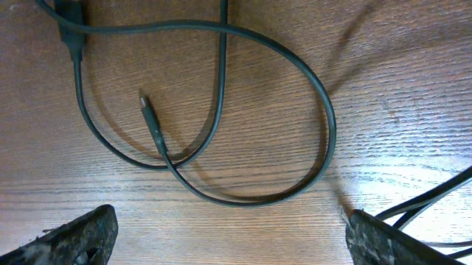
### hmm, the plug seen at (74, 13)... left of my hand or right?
left

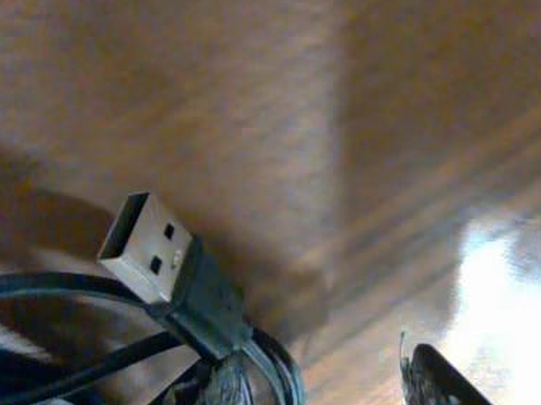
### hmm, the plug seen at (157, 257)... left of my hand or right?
left

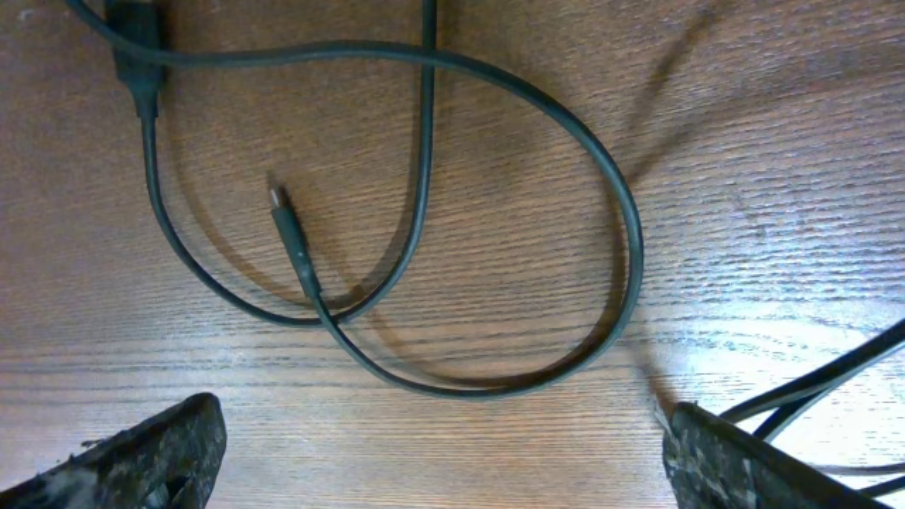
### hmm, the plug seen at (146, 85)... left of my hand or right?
left

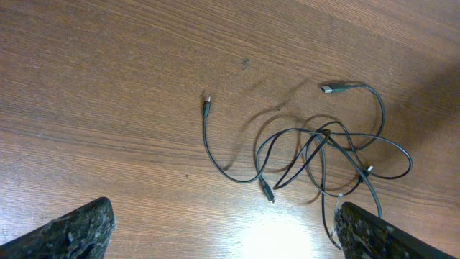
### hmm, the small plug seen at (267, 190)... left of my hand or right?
right

